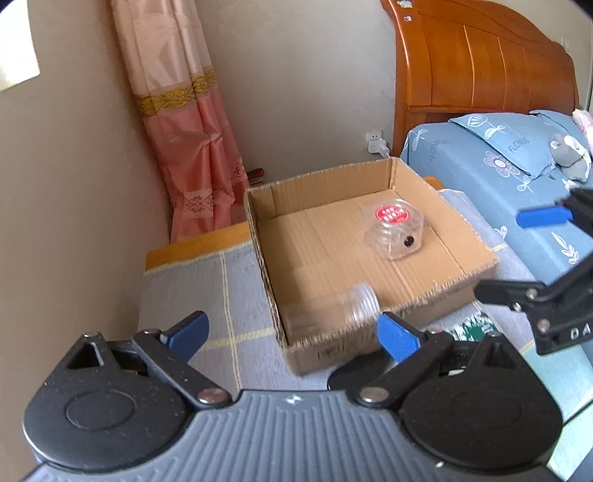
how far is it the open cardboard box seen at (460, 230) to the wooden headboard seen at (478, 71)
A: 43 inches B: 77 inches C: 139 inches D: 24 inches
A
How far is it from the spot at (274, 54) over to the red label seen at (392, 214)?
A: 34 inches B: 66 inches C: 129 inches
A
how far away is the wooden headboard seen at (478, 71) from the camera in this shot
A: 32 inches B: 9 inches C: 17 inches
A
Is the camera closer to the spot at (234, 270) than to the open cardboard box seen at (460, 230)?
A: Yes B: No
B
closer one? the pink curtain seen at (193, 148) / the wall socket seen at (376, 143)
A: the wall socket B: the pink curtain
B
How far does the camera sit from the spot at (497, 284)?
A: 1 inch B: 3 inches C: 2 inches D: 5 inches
D
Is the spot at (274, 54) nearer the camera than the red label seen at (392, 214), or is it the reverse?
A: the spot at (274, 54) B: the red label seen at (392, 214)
B
